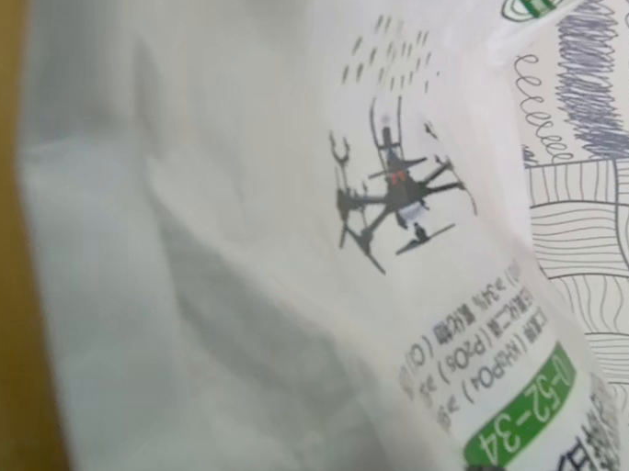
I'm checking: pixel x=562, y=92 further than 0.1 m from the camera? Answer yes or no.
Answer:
Yes.
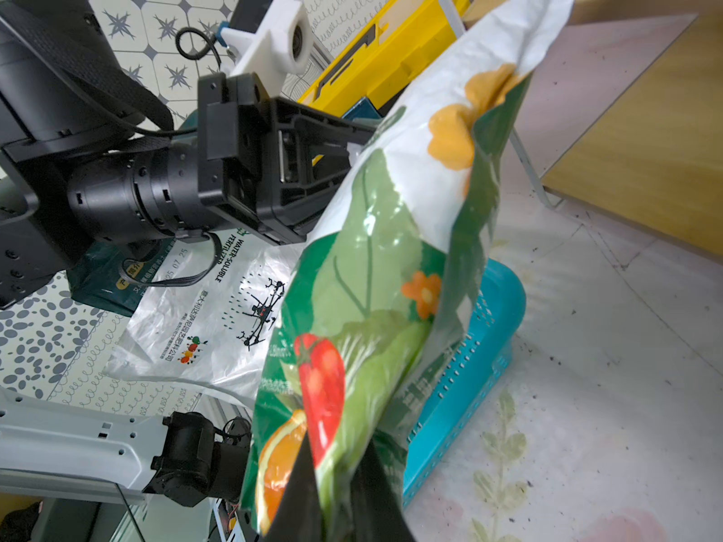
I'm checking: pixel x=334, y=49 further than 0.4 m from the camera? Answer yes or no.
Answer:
Yes.
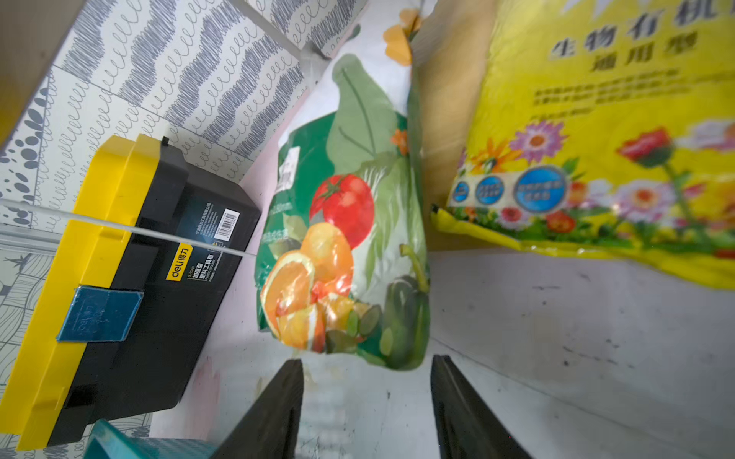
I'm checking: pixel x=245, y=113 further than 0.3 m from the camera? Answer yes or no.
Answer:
Yes.
